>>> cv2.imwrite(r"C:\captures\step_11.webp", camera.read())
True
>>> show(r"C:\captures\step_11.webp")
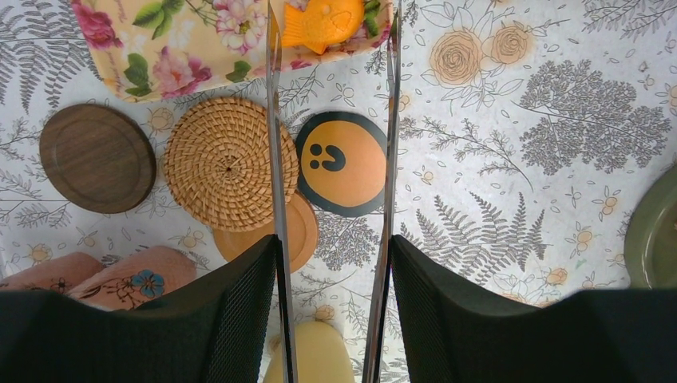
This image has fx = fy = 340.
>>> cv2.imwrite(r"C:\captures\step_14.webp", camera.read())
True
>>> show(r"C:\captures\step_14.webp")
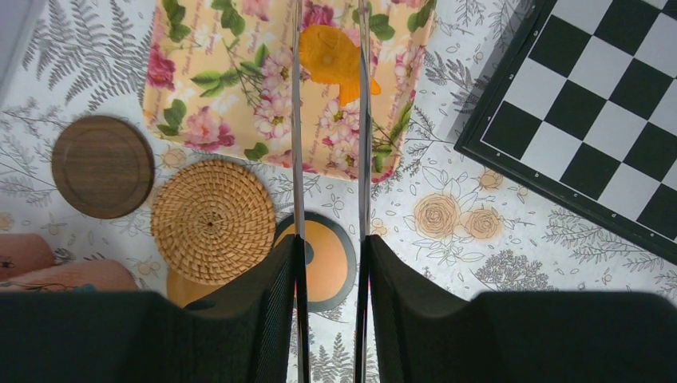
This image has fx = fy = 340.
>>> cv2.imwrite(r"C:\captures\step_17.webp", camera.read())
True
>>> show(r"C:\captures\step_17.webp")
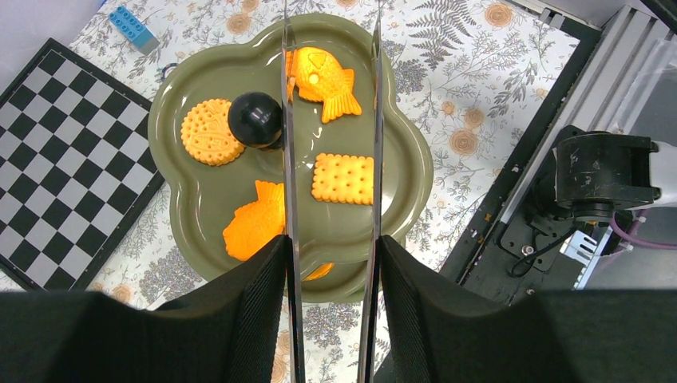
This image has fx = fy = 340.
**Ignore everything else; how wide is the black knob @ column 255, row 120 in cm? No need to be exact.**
3

